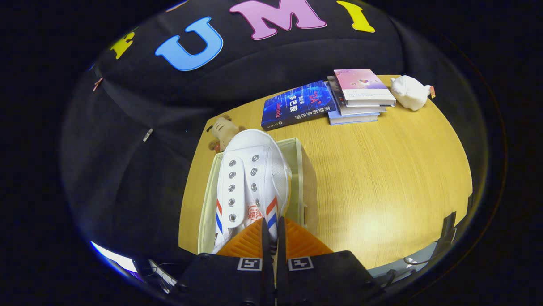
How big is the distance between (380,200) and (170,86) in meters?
1.082

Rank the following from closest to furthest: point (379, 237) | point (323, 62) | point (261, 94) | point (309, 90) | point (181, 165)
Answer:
point (379, 237) → point (309, 90) → point (323, 62) → point (261, 94) → point (181, 165)

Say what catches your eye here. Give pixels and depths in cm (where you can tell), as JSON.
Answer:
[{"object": "open storage box", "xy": [304, 172], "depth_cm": 22.2}, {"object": "white plush toy", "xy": [409, 92]}, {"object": "white shoe", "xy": [250, 181], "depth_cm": 15.2}]

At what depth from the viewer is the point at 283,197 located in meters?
0.142

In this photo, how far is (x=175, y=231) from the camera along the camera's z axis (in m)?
0.716

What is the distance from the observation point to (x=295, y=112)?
18.14 inches

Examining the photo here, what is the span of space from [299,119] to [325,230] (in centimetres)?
39.5

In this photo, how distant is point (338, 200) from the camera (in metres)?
0.315

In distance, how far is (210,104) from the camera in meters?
0.787

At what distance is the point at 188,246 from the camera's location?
1.346ft

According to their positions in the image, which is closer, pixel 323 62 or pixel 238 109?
pixel 323 62

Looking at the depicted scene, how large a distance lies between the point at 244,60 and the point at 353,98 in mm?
527

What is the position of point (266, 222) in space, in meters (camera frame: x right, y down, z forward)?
(-0.005, 0.074, 0.123)

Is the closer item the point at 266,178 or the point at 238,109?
the point at 266,178

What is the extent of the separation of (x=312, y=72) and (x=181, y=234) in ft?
3.545

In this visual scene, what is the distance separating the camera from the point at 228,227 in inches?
4.65

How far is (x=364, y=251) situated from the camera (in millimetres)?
208

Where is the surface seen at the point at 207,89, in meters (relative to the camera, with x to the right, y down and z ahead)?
(-0.351, -0.406, 0.686)
